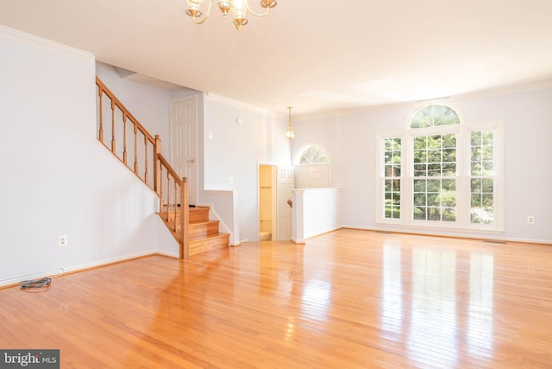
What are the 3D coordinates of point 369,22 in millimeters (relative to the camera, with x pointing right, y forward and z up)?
(1005, 3465, 1732)

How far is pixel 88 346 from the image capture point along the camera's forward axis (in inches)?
89.8

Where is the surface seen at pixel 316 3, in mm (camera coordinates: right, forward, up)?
(391, 3078, 1728)

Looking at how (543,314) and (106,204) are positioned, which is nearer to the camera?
(543,314)

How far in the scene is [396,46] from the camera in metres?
4.06

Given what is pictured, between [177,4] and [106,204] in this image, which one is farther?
[106,204]

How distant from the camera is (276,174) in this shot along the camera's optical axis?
7.96 meters

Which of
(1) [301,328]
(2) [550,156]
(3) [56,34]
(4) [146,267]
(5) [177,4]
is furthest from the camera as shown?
(2) [550,156]

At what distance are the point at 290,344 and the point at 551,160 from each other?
6.00 m

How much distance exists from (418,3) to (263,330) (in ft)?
10.7

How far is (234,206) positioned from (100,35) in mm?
3188

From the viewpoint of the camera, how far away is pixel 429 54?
4.34m

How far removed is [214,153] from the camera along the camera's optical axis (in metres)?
6.30

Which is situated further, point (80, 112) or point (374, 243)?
point (374, 243)

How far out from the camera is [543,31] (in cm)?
370

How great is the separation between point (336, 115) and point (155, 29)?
5139mm

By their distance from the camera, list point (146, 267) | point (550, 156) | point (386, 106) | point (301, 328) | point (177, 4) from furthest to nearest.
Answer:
point (386, 106) → point (550, 156) → point (146, 267) → point (177, 4) → point (301, 328)

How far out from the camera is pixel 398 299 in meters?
3.18

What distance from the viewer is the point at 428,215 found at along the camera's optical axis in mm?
6840

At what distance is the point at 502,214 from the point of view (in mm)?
6070

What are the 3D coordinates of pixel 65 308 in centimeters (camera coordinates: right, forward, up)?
(-194, 297, -114)

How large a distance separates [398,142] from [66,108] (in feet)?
20.4

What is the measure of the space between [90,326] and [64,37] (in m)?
3.29
